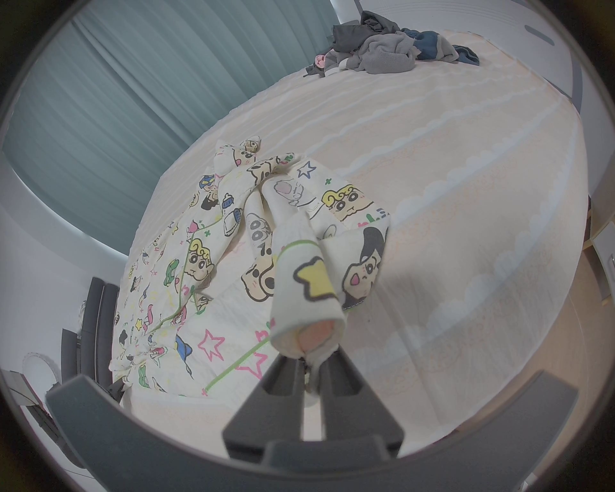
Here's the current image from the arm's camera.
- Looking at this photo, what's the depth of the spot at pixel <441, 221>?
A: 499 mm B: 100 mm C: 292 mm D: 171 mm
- B: 100 mm
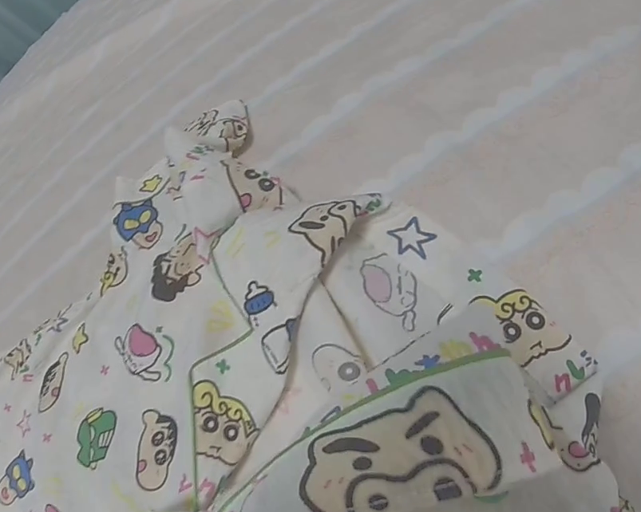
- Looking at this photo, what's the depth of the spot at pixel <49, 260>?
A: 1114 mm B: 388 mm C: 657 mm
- B: 388 mm
